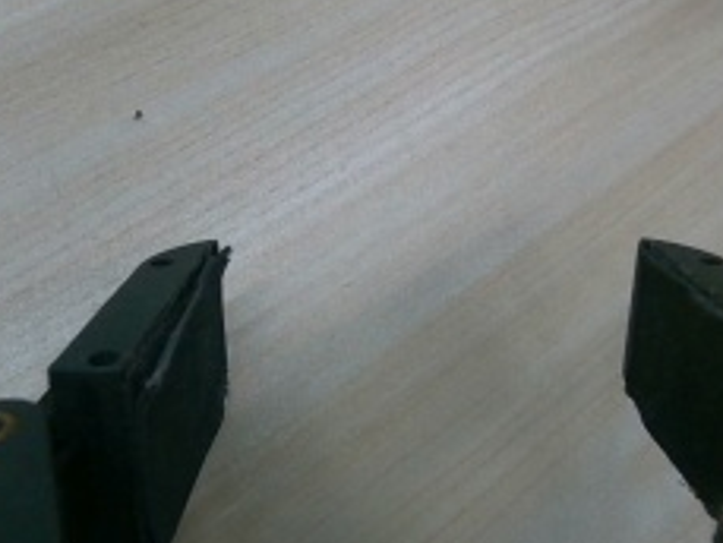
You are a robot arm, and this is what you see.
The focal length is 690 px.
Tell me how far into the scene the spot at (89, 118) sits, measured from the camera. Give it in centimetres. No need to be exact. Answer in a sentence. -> The distance from the camera to the spot at (89, 118) is 12 cm.
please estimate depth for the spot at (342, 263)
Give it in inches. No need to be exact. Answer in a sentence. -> The spot at (342, 263) is at a depth of 5 in.
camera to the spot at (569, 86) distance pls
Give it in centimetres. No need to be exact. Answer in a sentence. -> The camera sees the spot at (569, 86) at a depth of 14 cm.
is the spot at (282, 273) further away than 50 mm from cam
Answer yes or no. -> yes
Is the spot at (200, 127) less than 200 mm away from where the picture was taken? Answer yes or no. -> yes
